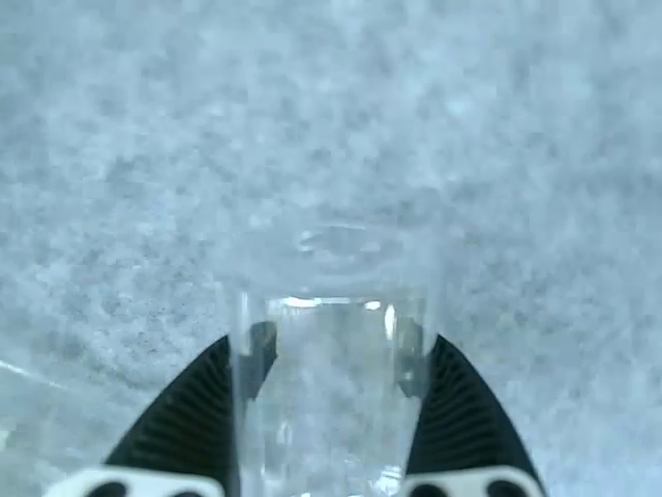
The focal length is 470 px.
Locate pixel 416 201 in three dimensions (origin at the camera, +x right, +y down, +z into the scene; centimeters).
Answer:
(1.9, -1.3, 12.3)

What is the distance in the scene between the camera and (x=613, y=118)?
0.11 meters

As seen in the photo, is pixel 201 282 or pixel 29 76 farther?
pixel 201 282

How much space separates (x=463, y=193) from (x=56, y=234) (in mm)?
110

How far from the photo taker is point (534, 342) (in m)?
0.15

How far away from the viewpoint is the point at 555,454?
18.4 centimetres

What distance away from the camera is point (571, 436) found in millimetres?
178

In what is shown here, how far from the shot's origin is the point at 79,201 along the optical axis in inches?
4.80

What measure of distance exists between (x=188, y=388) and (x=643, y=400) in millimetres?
160

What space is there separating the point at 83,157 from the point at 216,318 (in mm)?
57

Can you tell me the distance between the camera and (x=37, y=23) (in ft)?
0.33

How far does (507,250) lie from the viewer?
0.432 ft

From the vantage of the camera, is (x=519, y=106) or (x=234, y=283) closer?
(x=519, y=106)

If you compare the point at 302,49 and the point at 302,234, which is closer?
the point at 302,49

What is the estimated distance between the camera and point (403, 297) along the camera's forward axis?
12.9 centimetres

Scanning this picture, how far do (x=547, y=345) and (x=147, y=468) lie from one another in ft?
0.41

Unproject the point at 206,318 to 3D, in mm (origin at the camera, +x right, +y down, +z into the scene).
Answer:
(-42, 21, 143)

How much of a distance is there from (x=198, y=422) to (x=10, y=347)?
0.10 m

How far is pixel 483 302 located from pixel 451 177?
44mm

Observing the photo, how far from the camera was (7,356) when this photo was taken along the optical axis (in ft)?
0.50

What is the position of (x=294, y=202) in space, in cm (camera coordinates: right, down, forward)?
(-1.3, -1.2, 12.2)
